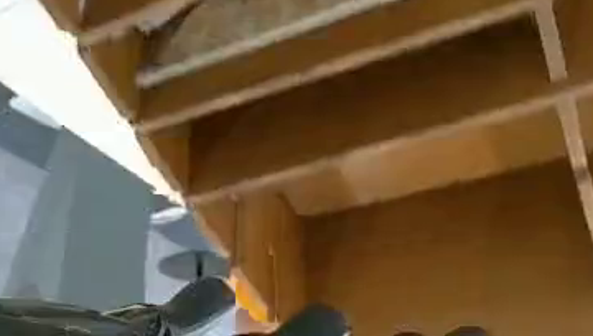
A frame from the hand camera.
How far does the camera sit from pixel <387, 196>?
Maybe 9.7 inches.

Give me the range from the camera to pixel <541, 251>.
Roughly 8.6 inches from the viewpoint.

At what distance from the camera does pixel <453, 221> appear?
Roughly 9.2 inches.

Depth to pixel <368, 195>, please.
Pixel <368, 195> sits about 9.7 inches away.

